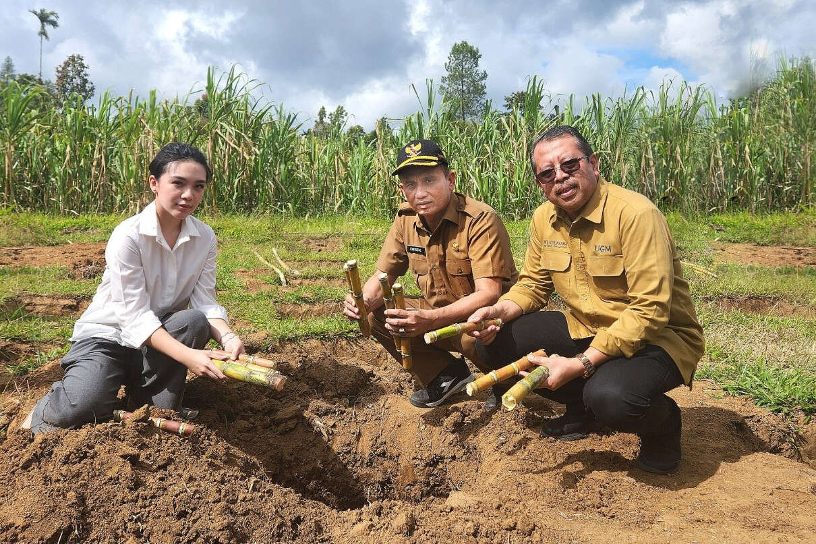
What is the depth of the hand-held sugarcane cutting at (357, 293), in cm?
282.8
